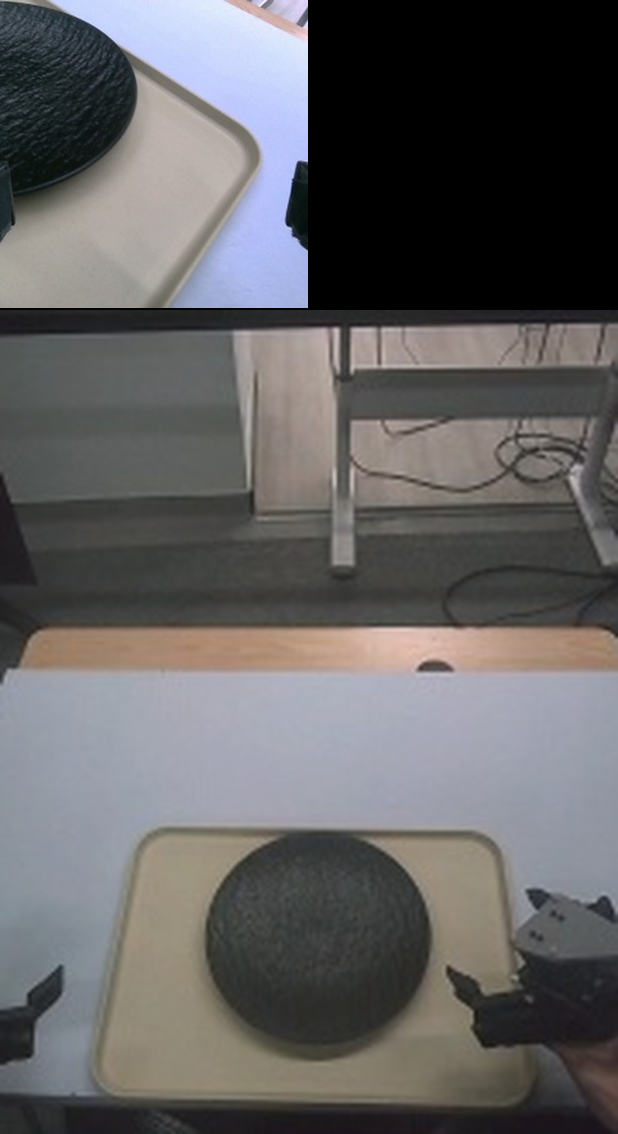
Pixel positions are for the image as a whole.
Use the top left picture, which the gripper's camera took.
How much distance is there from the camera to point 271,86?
310 millimetres

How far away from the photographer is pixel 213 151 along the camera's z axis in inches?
8.97

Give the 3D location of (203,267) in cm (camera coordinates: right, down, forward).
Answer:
(2.9, 6.9, 17.2)

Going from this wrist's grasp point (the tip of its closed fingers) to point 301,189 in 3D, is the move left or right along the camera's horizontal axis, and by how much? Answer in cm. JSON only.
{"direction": "right", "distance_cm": 4.5}

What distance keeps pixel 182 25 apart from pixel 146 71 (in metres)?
0.130

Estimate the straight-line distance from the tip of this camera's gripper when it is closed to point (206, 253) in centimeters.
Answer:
8.6

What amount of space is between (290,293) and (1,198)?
0.178 metres

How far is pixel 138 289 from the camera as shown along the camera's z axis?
155mm

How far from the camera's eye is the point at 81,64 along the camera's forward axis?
0.768 ft

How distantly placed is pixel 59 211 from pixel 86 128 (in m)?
0.059

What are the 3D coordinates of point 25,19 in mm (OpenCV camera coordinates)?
(-120, -125, 248)

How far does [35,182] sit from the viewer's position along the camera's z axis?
151 mm

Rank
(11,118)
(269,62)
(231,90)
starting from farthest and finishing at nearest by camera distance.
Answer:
(269,62), (231,90), (11,118)

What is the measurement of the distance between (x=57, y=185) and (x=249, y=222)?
0.134 meters

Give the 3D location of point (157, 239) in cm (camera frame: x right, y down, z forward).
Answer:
(0.2, 5.3, 17.5)

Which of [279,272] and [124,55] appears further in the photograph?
[124,55]

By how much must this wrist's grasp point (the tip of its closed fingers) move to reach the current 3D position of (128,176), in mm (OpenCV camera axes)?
(-15, 9, 83)

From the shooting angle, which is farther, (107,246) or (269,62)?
(269,62)

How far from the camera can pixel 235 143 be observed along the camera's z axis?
0.238 m

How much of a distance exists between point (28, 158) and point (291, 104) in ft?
0.846

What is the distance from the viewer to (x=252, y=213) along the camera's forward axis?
0.205m

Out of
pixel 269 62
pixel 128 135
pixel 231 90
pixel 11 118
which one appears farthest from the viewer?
pixel 269 62

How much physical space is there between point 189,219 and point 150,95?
0.117 m

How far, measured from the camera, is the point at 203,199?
0.199 metres

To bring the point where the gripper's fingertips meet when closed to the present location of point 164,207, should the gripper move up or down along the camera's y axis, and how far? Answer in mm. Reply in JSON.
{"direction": "down", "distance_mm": 29}

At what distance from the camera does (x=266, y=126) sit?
0.874ft

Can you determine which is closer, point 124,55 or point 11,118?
point 11,118
